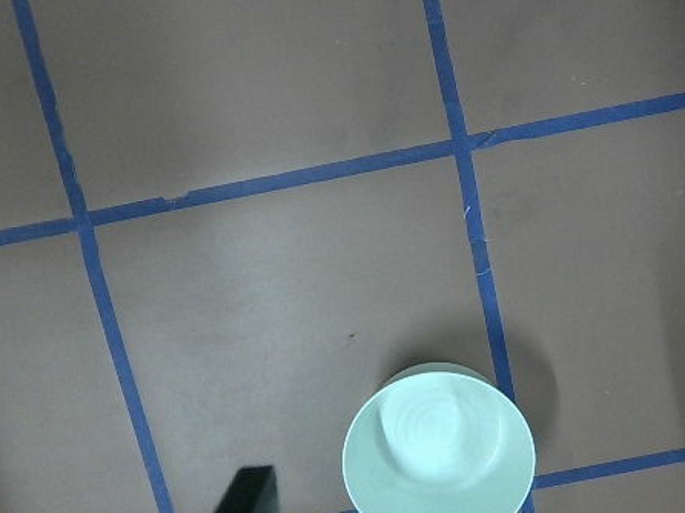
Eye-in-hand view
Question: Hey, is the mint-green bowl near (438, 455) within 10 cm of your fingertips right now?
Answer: nope

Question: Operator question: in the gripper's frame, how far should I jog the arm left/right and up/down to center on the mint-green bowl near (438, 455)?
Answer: left 1.2 cm, down 13.5 cm

